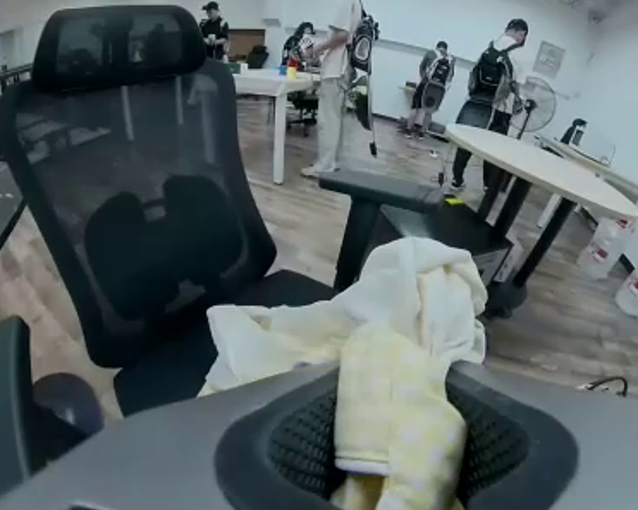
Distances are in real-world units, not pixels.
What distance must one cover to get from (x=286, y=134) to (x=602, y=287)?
13.301 ft

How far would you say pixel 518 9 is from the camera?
8.445 feet

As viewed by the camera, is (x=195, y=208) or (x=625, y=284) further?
(x=625, y=284)

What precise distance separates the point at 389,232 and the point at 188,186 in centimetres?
66.4

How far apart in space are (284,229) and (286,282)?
109.8cm

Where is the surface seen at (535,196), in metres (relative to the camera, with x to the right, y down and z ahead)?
(3.018, -0.799, 2.762)

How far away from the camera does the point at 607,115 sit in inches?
78.44

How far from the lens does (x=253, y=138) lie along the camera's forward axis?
10.577ft

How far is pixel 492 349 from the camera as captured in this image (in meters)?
1.11

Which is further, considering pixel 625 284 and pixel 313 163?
pixel 313 163

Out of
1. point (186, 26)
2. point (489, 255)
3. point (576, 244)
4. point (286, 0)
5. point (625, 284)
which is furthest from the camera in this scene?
point (286, 0)

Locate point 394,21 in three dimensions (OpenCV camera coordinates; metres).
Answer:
(1.204, -4.560, 3.740)

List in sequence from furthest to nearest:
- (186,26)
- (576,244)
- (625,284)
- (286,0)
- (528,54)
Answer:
(286,0), (528,54), (576,244), (625,284), (186,26)

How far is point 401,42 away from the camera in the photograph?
3952 millimetres

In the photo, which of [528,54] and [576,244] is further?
[528,54]

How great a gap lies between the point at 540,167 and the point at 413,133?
4326mm

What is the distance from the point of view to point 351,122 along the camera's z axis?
4430 mm

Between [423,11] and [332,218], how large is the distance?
4.91 meters

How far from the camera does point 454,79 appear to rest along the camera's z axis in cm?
400.7

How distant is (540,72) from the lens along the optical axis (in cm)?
308.0

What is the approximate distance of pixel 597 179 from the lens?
36.06 inches

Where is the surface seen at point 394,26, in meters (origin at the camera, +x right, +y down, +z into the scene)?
(1.222, -4.482, 3.807)

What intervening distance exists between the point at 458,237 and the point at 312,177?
5.864 feet
